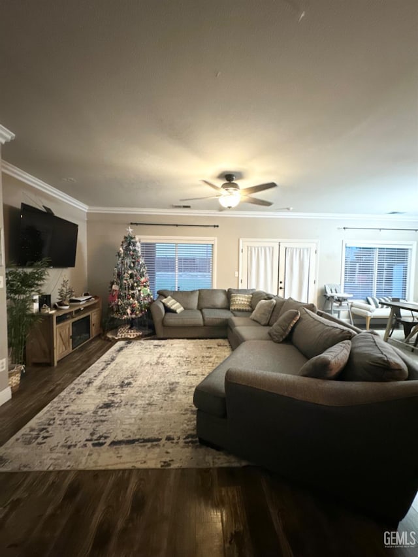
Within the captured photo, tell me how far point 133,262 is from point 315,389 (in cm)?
413

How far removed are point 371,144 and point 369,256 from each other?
4.32m

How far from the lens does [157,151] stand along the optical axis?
2.51 m

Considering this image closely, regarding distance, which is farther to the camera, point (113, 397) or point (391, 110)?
point (113, 397)

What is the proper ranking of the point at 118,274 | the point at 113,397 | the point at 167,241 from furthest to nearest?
the point at 167,241 > the point at 118,274 > the point at 113,397

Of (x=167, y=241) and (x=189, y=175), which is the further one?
(x=167, y=241)

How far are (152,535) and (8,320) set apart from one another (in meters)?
2.68

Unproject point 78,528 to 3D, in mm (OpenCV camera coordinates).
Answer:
(-695, 1328, 1173)

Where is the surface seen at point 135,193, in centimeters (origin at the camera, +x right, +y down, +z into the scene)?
(-135, -157, 407)

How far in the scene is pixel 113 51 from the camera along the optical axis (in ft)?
4.42

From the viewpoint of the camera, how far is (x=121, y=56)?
4.53 feet

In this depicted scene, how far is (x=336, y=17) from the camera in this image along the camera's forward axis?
115cm

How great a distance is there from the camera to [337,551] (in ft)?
3.59

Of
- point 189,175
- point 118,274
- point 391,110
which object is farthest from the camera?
point 118,274

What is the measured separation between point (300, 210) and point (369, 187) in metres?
1.72

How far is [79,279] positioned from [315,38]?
17.3 feet

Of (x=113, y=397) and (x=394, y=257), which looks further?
(x=394, y=257)

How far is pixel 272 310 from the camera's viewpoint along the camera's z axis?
3664mm

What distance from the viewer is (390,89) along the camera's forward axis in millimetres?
1619

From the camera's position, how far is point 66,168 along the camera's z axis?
118 inches

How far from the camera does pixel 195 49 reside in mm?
1333

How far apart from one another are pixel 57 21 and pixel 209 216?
433 cm

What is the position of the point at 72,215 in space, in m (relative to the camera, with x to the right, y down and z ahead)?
(-2.86, -1.33, 4.63)
